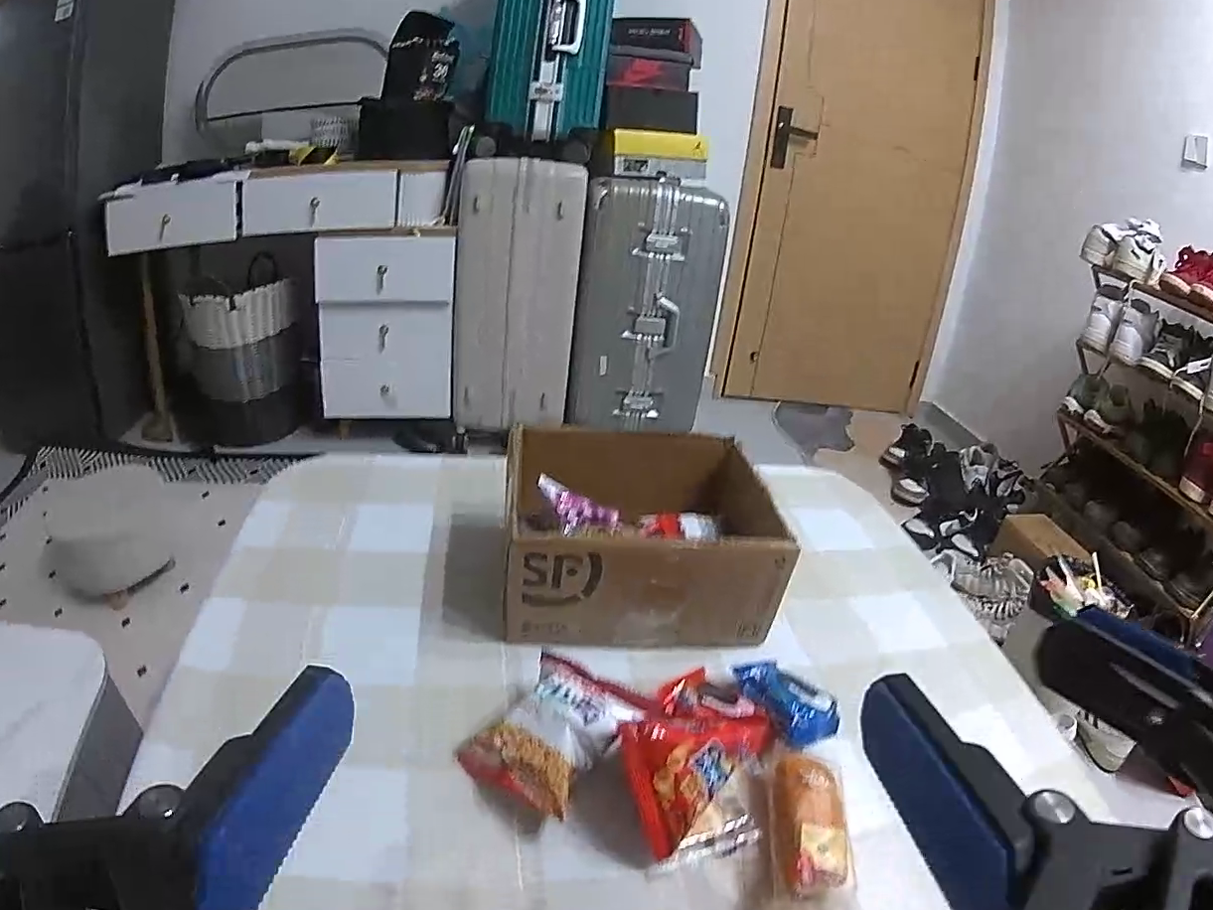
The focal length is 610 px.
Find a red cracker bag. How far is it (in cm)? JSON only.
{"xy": [689, 782], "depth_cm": 33.6}
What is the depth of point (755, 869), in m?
0.34
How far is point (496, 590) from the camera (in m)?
0.56
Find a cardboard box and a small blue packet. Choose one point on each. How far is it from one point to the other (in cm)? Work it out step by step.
Cardboard box: at (648, 584), depth ≈ 46.3 cm
Small blue packet: at (789, 697), depth ≈ 42.6 cm
Difference across the image ≈ 13.4 cm
Depth difference = 46.3 - 42.6 = 3.7 cm
Straight-line distance = sqrt(difference across the image^2 + depth difference^2) = sqrt(13.4^2 + 3.7^2) = 13.9 cm
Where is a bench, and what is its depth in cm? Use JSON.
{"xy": [386, 569], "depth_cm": 56.1}
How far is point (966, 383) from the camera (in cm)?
249.4
